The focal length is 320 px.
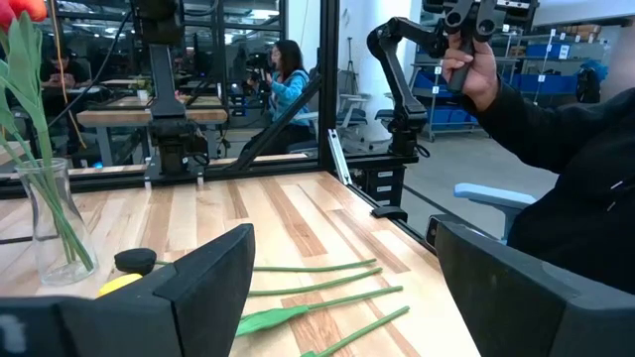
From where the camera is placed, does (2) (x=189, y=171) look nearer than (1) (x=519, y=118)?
No

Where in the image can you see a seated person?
(290, 79)

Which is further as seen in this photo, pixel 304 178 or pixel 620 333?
pixel 304 178

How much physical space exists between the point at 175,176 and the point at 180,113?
0.483ft

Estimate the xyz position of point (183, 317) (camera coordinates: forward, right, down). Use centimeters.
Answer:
(6.2, -2.7, 2.6)

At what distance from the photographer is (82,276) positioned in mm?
416

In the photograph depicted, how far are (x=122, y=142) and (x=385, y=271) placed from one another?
7.938 feet

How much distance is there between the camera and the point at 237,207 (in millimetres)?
649

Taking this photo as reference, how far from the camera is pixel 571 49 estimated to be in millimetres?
4469

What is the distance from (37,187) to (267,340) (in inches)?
12.14

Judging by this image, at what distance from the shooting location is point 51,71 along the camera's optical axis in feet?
11.296

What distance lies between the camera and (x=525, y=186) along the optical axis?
306.7 centimetres

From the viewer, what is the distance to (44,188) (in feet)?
1.178

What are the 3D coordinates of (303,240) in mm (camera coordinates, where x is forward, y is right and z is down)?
(525, -28, 94)

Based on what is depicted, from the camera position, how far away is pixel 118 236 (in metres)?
0.528

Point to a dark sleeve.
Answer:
(566, 129)

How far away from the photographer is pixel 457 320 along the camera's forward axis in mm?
360

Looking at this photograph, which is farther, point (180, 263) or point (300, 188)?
point (300, 188)

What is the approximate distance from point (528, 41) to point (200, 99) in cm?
455.3
